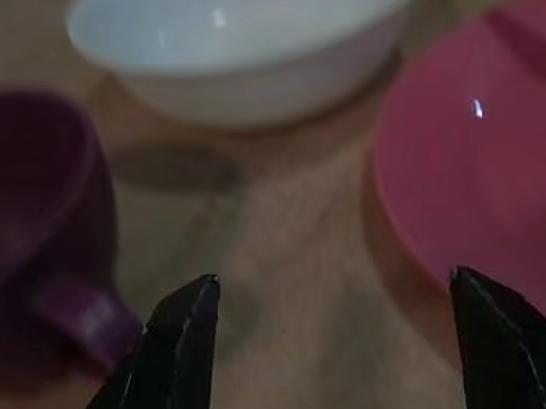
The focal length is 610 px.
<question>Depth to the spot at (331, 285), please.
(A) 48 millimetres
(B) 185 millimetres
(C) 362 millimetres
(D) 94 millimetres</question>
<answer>B</answer>
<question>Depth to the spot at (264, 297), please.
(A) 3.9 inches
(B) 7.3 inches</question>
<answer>B</answer>
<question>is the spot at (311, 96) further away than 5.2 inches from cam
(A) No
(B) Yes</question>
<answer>B</answer>
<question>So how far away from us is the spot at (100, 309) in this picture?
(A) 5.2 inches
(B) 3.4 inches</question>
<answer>A</answer>
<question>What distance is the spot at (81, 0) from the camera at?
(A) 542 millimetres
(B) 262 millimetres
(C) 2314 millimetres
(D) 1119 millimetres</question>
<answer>B</answer>
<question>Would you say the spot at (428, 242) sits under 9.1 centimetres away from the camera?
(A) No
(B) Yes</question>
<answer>A</answer>
